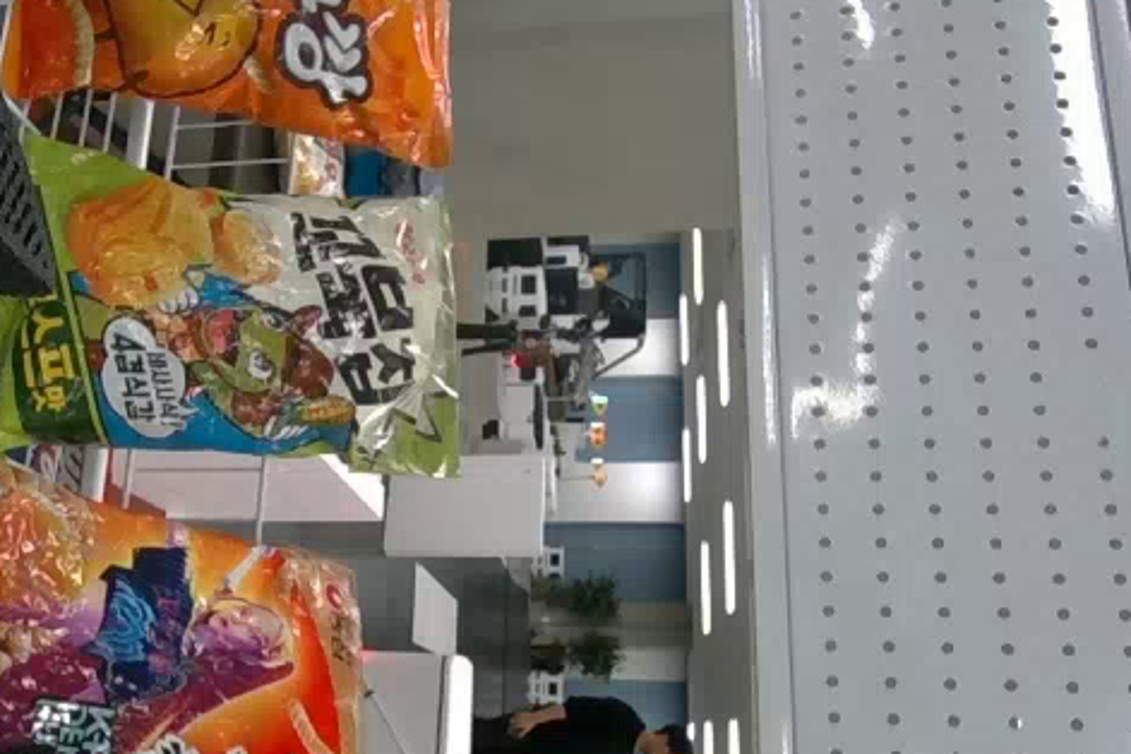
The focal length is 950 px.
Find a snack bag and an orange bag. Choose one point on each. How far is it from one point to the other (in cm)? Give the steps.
Snack bag: at (284, 327), depth ≈ 45.2 cm
Orange bag: at (310, 39), depth ≈ 48.0 cm
Difference in the image plane ≈ 15.4 cm
Depth difference = 48.0 − 45.2 = 2.8 cm
Total distance = √(difference in the image plane² + depth difference²) = √(15.4² + 2.8²) = 15.7 cm
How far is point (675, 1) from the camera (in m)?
1.72
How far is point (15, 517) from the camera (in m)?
0.38
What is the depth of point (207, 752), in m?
0.39
